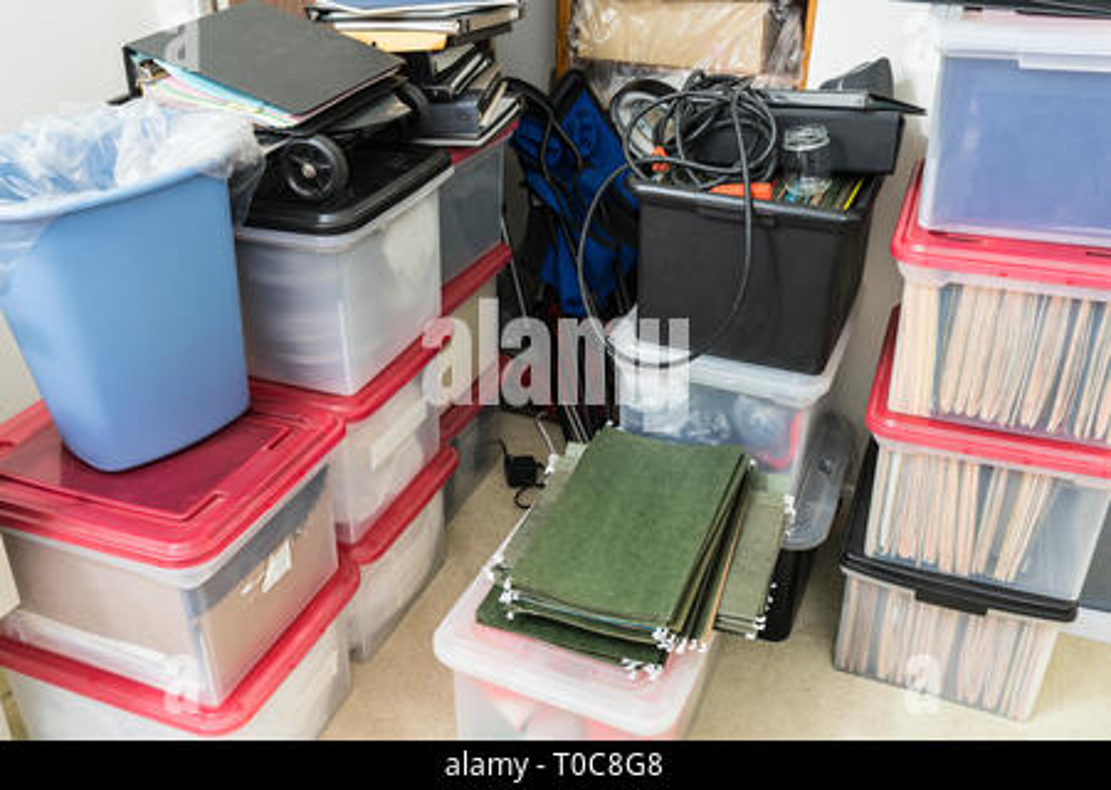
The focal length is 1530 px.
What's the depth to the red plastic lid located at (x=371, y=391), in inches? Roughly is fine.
The distance between the lens and the red plastic lid located at (x=371, y=391) is 94 in.
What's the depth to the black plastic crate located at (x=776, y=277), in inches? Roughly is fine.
In this image, the depth of the black plastic crate located at (x=776, y=277) is roughly 90 in.
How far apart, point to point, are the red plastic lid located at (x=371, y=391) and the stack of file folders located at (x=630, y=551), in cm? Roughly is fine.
The estimated distance from the stack of file folders located at (x=630, y=551) to the red plastic lid located at (x=371, y=391) is 49 cm.
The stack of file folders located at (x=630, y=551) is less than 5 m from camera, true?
yes
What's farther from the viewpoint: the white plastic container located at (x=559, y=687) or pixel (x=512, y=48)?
Between the white plastic container located at (x=559, y=687) and pixel (x=512, y=48), the object deeper in the scene is pixel (x=512, y=48).
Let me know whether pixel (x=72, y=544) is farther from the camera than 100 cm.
yes
